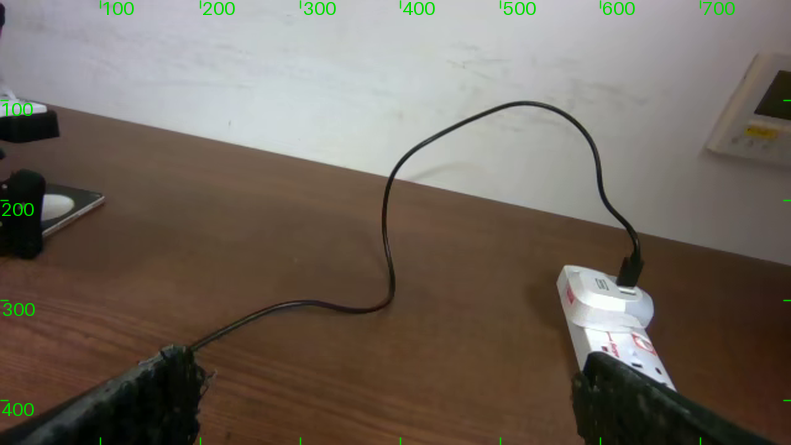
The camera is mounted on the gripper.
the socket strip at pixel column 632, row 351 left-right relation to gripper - right
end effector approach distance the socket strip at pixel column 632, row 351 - 18.4 cm
